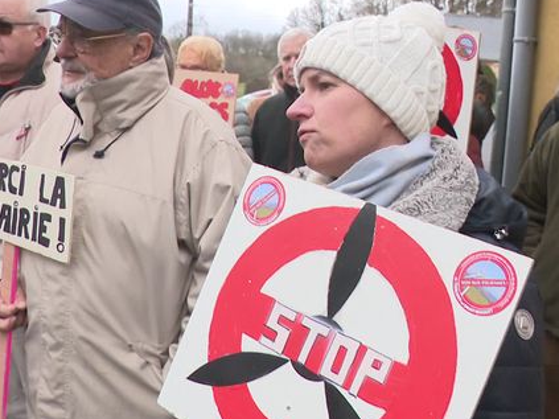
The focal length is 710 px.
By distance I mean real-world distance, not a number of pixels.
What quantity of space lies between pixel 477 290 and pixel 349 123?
1.51 feet

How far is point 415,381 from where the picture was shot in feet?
3.22

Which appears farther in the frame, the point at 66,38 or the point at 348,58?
the point at 66,38

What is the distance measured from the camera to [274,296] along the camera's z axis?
1137 millimetres

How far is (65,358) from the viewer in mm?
1826

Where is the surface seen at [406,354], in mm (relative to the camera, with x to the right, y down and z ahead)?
(176, 202, 998)

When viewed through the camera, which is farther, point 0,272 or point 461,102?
point 461,102

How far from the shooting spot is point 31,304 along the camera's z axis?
1.89 m

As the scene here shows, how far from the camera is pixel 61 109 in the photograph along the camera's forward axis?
85.3 inches

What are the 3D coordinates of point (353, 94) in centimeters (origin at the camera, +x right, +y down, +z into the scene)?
(14, -21, 131)

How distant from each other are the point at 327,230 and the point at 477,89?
3504mm

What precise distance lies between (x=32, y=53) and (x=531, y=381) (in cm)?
233

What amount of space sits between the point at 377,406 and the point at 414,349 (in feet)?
0.31

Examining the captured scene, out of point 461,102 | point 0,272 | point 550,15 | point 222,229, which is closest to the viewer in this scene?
point 222,229

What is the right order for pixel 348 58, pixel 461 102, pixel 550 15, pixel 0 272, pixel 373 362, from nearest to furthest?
pixel 373 362 → pixel 348 58 → pixel 0 272 → pixel 461 102 → pixel 550 15

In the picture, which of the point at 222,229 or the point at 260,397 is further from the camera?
the point at 222,229

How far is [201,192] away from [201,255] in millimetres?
164

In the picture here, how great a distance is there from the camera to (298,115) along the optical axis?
1.33 meters

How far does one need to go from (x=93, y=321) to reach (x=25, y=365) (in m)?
0.50

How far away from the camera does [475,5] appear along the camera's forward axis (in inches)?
932

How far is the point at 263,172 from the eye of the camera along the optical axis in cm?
121

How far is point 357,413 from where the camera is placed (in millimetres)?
1016

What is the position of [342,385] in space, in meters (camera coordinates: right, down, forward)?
(0.09, 0.25, 1.04)
